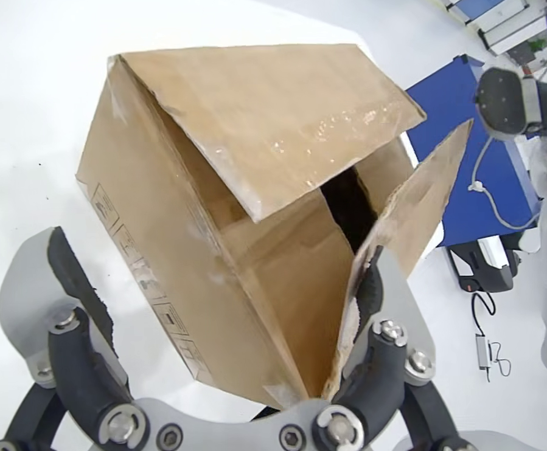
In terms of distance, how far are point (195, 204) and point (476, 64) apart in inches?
53.13

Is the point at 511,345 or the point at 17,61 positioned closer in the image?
the point at 17,61

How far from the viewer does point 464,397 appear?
7.064 ft

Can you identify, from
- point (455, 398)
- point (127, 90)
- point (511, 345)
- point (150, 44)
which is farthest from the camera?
point (511, 345)

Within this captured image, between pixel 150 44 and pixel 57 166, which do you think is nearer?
pixel 57 166

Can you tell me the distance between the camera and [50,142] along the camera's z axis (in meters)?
0.25

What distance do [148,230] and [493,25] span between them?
7202 millimetres

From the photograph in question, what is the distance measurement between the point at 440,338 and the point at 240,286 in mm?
2455

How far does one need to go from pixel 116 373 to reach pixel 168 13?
0.48 meters

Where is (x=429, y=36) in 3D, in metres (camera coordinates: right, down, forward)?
(2.075, -2.520, 4.125)

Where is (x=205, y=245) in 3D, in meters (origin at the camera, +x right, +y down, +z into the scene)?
(-0.038, 0.011, 0.159)

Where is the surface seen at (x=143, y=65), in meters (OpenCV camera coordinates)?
(-0.066, -0.083, 0.143)

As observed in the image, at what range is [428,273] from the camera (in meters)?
2.29

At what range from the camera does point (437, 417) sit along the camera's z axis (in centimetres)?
7.8

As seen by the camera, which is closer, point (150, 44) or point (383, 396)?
point (383, 396)

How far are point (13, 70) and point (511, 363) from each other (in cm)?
386.4

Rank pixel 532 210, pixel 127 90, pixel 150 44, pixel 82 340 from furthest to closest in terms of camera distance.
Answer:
pixel 532 210
pixel 150 44
pixel 127 90
pixel 82 340

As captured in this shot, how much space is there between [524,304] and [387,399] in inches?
177.75

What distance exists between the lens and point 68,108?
10.54 inches

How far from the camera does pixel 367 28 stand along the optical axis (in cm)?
279.3

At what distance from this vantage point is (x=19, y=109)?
237mm

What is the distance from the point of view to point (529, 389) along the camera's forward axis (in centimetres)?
300.8

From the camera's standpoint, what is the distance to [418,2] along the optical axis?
4.32 meters
